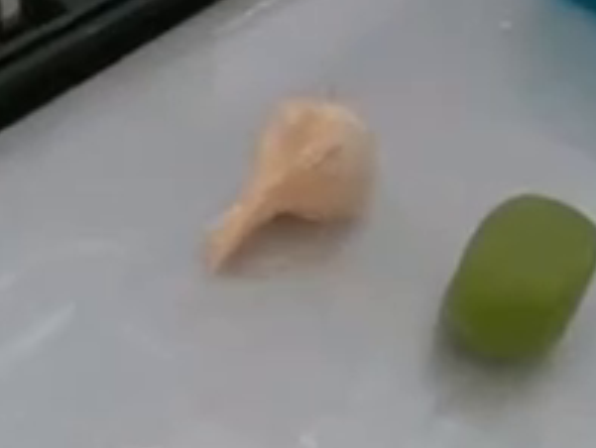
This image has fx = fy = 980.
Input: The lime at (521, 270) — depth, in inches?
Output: Close to 11.4 inches.
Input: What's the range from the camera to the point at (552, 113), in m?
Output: 0.412 meters.
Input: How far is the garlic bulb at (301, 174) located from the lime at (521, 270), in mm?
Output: I get 81 millimeters.
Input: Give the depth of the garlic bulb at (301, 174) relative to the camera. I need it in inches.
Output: It's about 12.9 inches away.
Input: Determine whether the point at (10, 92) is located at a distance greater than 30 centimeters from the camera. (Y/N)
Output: Y
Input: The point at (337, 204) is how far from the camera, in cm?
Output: It's about 33.6 centimeters away.
